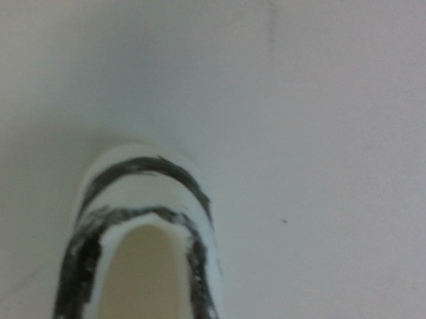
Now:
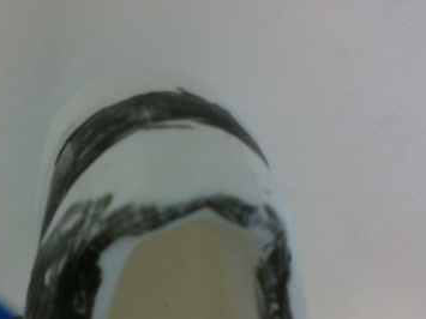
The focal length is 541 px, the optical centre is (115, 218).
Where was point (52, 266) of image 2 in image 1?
on the gripper
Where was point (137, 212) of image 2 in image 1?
moved
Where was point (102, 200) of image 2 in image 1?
moved
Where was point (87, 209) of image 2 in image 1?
moved
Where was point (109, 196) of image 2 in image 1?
moved
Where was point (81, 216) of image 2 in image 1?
moved
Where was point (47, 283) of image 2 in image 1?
on the gripper
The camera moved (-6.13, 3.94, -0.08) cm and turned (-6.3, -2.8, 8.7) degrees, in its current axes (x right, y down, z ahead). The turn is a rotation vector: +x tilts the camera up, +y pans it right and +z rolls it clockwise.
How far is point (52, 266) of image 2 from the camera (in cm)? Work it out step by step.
In image 1: it moves with the camera, so can't triangulate
Depth ≈ 7.5 cm
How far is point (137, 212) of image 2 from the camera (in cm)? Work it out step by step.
In image 1: it moved, so can't triangulate
Depth ≈ 7.1 cm
